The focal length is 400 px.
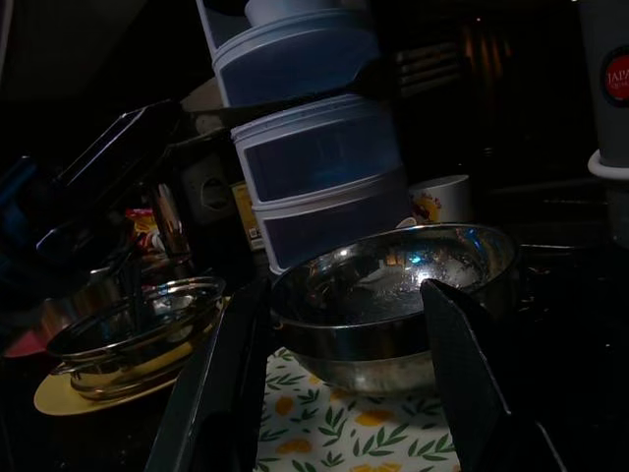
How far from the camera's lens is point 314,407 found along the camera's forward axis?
26.6 centimetres

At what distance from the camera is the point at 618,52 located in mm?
329

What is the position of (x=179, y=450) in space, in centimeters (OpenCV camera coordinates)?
(-2.1, 3.5, 6.0)

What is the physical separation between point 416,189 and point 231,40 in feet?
1.022

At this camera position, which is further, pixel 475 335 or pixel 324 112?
pixel 324 112

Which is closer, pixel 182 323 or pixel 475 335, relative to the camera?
pixel 475 335

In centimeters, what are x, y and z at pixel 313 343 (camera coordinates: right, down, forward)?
(0.0, 6.5, 22.0)

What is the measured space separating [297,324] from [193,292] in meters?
0.269

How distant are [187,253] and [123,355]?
458 millimetres

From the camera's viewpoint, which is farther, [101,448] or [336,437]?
[101,448]

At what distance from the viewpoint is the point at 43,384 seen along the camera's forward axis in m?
0.396

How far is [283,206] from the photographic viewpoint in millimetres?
530

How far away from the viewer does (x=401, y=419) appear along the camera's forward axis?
9.14 inches

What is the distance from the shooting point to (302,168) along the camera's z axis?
525mm

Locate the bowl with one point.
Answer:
(393, 296)

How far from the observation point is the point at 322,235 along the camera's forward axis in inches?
20.82

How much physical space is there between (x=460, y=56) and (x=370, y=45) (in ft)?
0.417

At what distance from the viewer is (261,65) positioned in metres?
0.508
